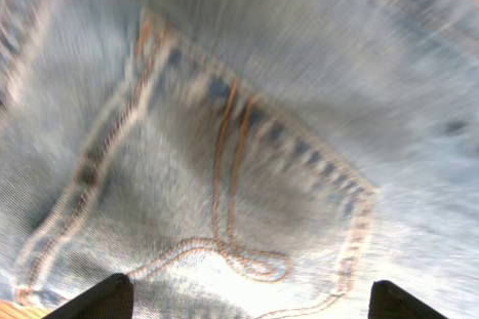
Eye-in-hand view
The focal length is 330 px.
fingertip-to-denim distance (inches): 3
